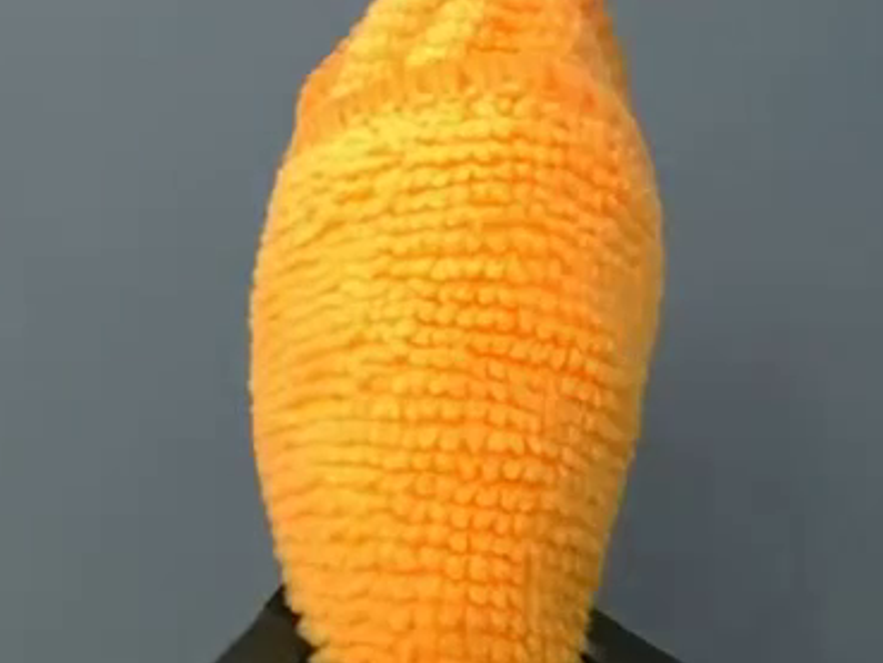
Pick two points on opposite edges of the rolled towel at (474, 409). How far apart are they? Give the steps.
Real span ≈ 3.6 cm
Opposite edges: (252, 409), (640, 409)
Span in pixels = 640 - 252 = 388 px
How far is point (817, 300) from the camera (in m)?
0.141
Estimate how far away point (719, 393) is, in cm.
14.3
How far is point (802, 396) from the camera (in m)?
0.137
